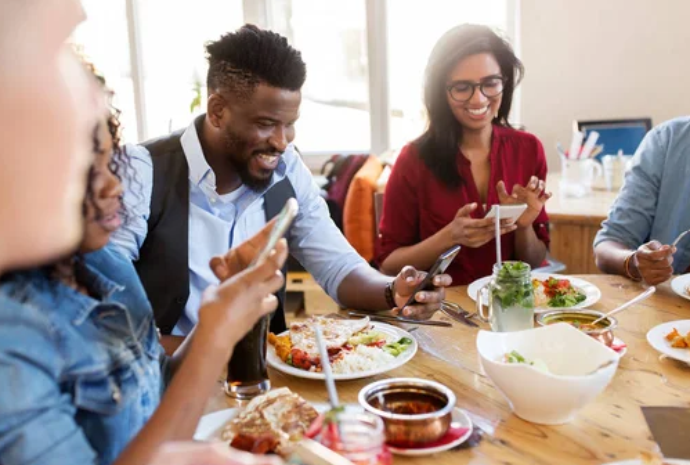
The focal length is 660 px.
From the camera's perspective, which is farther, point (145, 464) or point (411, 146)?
point (411, 146)

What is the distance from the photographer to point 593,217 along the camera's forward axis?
283cm

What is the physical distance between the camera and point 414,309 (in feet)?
5.23

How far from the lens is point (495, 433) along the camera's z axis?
109cm

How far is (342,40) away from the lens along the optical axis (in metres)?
4.32

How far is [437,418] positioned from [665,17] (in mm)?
3191

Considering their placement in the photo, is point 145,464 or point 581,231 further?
point 581,231

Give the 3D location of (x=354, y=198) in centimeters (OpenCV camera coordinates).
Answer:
(5, -18, 347)

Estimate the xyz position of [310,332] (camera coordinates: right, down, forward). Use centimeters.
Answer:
(-8, 22, 147)

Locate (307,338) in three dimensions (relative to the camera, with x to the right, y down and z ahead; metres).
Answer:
(-0.08, 0.23, 1.44)

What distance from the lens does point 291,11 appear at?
14.3 feet

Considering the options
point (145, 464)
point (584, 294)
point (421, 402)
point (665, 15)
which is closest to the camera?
point (145, 464)

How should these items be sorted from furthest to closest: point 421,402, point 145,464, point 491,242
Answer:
point 491,242 → point 421,402 → point 145,464

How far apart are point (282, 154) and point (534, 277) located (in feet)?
2.53

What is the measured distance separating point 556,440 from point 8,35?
37.9 inches

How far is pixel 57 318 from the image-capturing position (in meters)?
0.87

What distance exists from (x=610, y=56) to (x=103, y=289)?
10.9 ft

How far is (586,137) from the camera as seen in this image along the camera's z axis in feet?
11.6

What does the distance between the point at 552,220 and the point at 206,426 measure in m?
2.21

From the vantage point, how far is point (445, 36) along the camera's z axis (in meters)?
2.35

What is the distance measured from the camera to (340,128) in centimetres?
451

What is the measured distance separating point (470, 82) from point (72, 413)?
5.90 ft

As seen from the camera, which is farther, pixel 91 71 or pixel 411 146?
pixel 411 146
